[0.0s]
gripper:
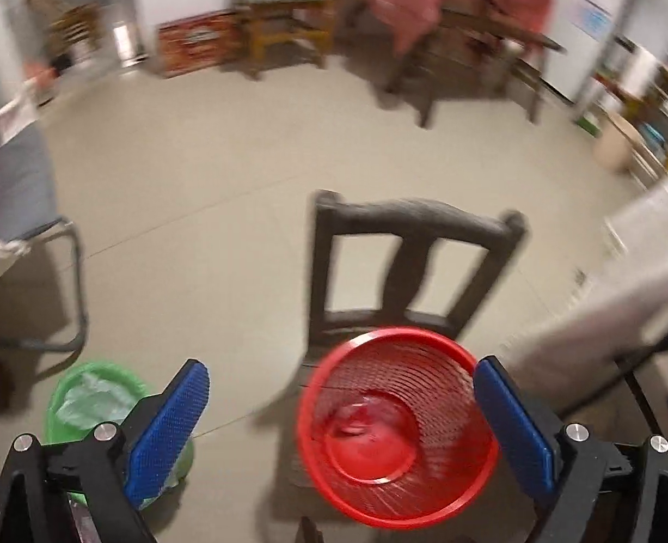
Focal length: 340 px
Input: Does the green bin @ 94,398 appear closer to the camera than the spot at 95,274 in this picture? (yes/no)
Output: yes
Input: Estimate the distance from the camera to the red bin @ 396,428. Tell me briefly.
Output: Its depth is about 44.8 cm.
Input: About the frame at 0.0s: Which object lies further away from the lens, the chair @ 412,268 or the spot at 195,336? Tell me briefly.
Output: The spot at 195,336 is further away.
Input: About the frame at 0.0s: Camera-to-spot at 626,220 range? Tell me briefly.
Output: About 68.1 cm.
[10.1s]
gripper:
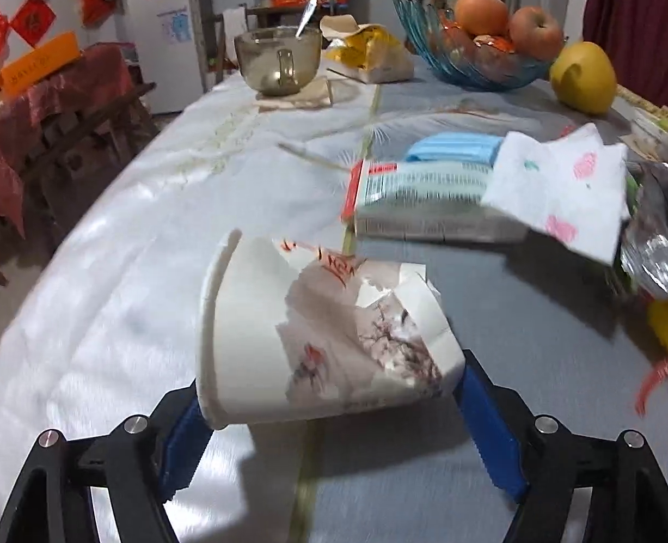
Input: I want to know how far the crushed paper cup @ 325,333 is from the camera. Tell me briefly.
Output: It's roughly 9.0 cm from the lens.
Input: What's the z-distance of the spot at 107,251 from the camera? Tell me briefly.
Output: Approximately 19.2 cm.
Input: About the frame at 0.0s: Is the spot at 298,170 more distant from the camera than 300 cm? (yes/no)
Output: no
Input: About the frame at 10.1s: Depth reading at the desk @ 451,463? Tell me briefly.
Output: I'd estimate 11.1 cm.
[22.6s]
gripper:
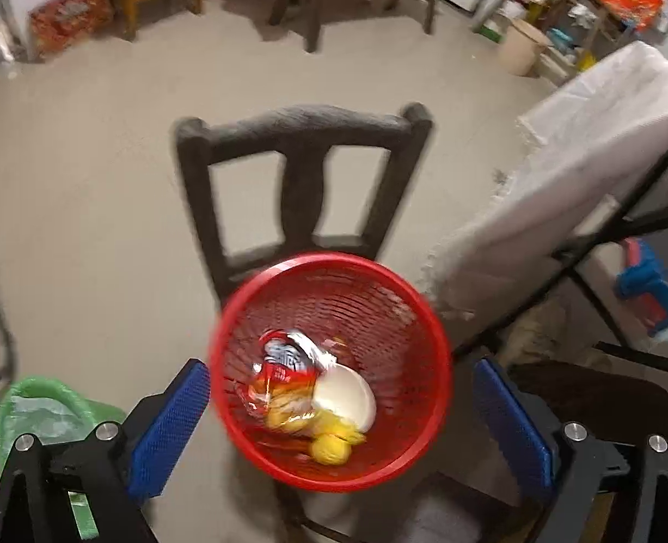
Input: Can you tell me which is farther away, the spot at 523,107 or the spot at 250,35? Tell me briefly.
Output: Looks like the spot at 523,107.
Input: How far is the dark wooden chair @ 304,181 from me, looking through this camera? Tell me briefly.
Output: Depth: 34.4 cm.
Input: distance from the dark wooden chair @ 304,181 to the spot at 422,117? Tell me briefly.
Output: Best guess: 13.9 cm.
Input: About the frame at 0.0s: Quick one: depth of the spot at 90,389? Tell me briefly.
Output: Around 42.2 cm.
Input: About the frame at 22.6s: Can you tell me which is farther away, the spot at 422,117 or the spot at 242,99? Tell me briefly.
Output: I'd go with the spot at 242,99.
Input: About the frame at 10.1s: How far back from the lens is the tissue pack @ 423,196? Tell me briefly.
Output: Roughly 17.7 cm from the viewpoint.
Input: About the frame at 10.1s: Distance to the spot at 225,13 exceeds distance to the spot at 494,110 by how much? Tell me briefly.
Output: 111.6 cm more distance.
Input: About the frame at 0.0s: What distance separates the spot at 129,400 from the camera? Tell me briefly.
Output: About 45.1 cm.
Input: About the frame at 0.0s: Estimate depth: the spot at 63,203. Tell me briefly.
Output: Somewhere near 92.6 cm.
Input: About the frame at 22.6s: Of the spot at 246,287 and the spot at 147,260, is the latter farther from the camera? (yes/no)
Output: yes
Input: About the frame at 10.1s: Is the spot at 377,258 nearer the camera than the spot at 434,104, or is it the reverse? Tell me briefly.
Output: It looks like the spot at 377,258 is nearer.
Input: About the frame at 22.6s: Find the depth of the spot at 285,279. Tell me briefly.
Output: Around 31.1 cm.
